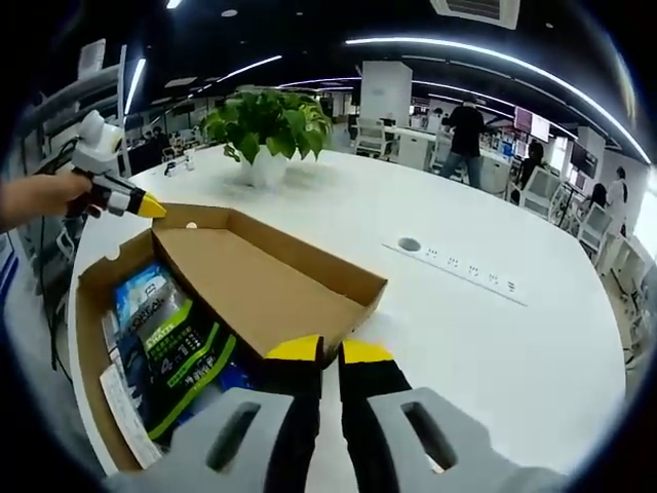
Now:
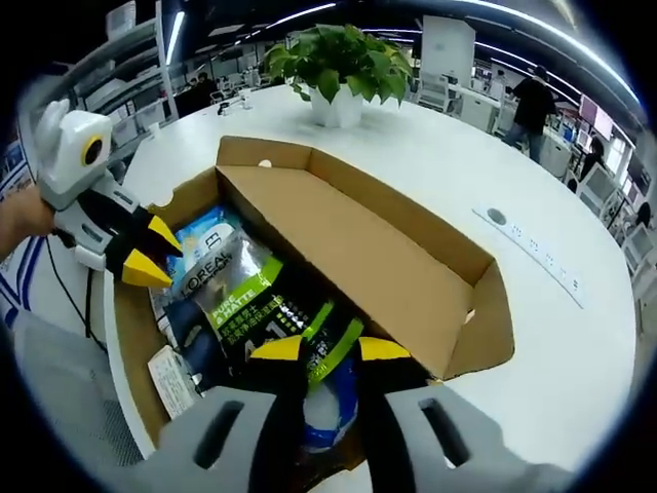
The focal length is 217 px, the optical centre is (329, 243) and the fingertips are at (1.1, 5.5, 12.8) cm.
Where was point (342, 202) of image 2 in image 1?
[249, 254]
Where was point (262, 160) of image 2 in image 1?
[188, 223]
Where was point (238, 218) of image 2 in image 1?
[169, 272]
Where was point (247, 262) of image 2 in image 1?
[173, 304]
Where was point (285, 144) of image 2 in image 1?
[208, 207]
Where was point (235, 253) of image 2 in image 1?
[166, 298]
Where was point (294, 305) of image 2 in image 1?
[196, 332]
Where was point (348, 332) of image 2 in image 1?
[225, 349]
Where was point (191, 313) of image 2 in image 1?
[133, 343]
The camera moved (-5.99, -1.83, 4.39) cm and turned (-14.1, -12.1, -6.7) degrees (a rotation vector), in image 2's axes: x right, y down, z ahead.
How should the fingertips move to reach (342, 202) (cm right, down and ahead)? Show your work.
Match in image 1: (249, 254)
Lens distortion: too large to triangulate
Estimated depth ≈ 25.6 cm
Right of the camera = (x - centre x) · depth / focal length = (342 - 329) · 25.6 / 217 = 1.5 cm
Down from the camera = (y - centre y) · depth / focal length = (202 - 243) · 25.6 / 217 = -4.8 cm
Offset = (right, down, depth) - fingertips = (1.5, -4.8, 25.6) - (1.1, 5.5, 12.8) = (0.4, -10.3, 12.8) cm
Would the fingertips close on that exact spot? no
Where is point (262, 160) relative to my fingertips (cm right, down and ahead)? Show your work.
Match in image 1: (188, 223)
Lens distortion: too large to triangulate
Estimated depth ≈ 27.2 cm
Right of the camera ≈ -9.2 cm
Down from the camera ≈ -11.3 cm
Offset = (right, down, depth) - fingertips = (-9.2, -11.3, 27.2) - (1.1, 5.5, 12.8) = (-10.3, -16.8, 14.4) cm
Would the fingertips close on that exact spot? no
